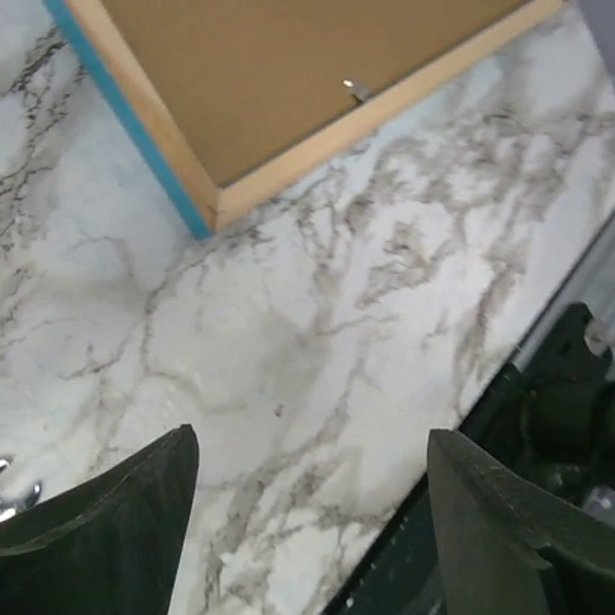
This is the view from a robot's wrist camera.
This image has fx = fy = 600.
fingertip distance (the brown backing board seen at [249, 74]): 235 millimeters
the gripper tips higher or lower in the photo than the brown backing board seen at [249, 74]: lower
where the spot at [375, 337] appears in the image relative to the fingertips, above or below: above
